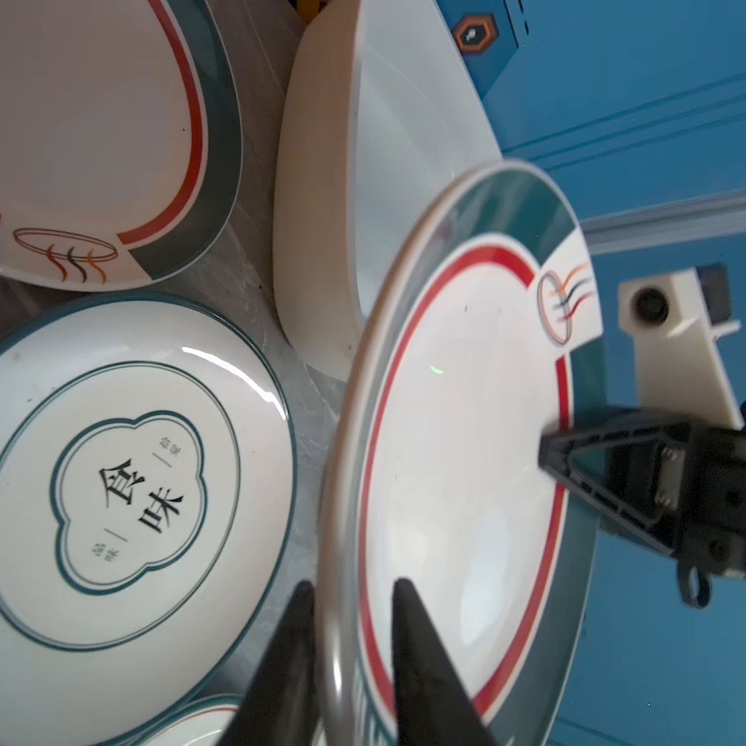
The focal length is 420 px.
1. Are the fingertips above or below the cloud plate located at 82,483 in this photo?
below
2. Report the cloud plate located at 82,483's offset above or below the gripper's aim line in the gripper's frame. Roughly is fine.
5 cm down
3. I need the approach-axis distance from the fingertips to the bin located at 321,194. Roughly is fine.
22 cm
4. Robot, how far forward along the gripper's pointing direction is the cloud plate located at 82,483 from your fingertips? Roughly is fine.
10 cm
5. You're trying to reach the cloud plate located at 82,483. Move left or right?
left
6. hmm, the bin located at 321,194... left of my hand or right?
left
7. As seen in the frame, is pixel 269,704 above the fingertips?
no
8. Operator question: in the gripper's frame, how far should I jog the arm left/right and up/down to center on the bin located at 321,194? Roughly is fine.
2 cm left, then 6 cm up
